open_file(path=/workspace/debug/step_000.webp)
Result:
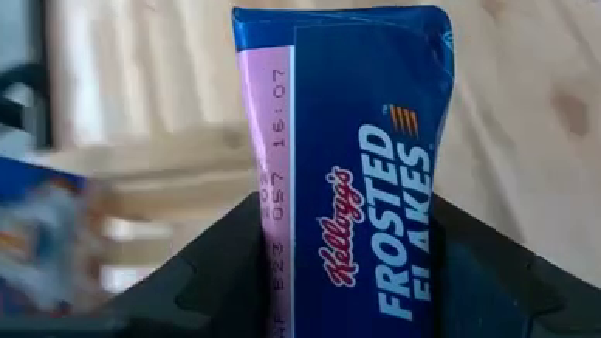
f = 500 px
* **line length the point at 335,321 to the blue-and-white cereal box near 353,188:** 2.2cm
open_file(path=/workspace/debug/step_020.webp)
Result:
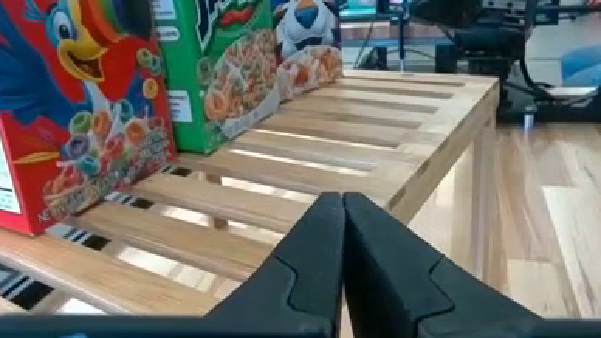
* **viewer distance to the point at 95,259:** 14.9cm
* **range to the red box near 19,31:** 15.0cm
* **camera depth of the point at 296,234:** 8.3cm
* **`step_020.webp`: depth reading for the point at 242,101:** 23.7cm
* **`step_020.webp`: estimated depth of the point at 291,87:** 28.3cm
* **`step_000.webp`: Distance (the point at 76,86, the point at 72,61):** 3.4cm
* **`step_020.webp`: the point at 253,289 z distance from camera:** 6.5cm
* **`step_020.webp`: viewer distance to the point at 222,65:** 22.0cm
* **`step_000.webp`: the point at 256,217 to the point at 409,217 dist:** 2.7cm
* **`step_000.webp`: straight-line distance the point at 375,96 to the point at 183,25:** 45.4cm
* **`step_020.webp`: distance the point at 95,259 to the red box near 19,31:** 7.3cm
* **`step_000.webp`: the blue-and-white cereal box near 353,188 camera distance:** 8.3cm
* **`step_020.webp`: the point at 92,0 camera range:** 17.0cm
